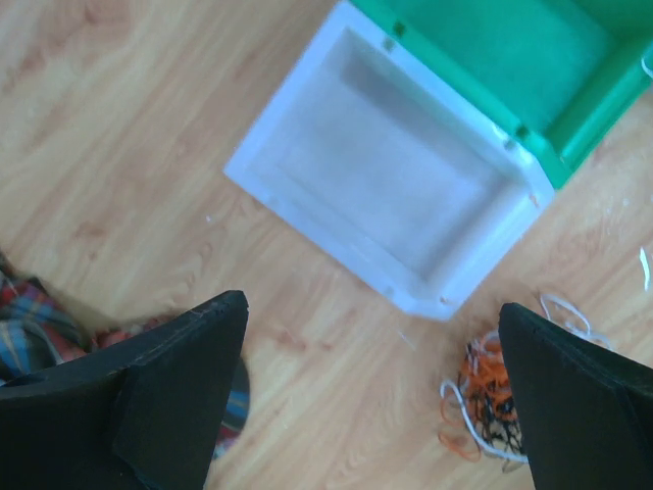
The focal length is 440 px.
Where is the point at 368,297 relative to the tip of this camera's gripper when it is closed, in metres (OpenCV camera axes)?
(0.019, 0.022, 0.205)

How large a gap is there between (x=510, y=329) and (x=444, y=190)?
212mm

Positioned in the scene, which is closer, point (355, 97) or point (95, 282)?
point (355, 97)

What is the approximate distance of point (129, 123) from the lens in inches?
13.82

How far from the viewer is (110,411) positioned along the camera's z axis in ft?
0.257

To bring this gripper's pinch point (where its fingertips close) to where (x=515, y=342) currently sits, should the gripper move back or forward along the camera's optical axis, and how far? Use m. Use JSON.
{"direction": "back", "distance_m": 0.026}

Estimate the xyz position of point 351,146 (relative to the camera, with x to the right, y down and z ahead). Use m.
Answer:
(0.019, -0.073, 0.329)

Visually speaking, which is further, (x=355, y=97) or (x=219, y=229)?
(x=219, y=229)

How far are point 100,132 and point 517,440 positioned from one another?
390 mm

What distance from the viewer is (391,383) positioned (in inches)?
14.37

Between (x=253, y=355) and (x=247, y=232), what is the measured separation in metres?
0.105

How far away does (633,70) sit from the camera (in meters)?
0.253

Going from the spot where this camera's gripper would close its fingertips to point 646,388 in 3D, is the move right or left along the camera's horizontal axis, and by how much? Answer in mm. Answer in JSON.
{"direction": "right", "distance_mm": 40}

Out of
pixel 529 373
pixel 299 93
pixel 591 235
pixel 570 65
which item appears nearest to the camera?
pixel 529 373

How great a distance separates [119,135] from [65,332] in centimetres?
16.0

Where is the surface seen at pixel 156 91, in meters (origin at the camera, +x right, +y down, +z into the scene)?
(-0.126, -0.115, 0.343)

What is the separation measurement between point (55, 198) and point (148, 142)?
3.58 inches

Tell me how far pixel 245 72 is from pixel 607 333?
0.347 m

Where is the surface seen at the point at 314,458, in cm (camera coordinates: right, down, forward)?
(-1.0, 18.9, 38.9)

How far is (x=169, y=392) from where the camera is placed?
3.91 inches

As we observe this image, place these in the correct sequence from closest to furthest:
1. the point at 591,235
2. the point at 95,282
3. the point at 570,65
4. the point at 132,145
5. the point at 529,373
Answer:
the point at 529,373 → the point at 570,65 → the point at 591,235 → the point at 132,145 → the point at 95,282

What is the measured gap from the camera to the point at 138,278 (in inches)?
14.79

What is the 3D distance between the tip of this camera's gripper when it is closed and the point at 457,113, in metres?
0.145

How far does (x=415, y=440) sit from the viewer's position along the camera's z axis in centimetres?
37.3

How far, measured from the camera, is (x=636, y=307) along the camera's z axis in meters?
0.324

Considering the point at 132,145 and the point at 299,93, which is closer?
the point at 299,93

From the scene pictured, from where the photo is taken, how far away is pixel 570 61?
0.295 meters
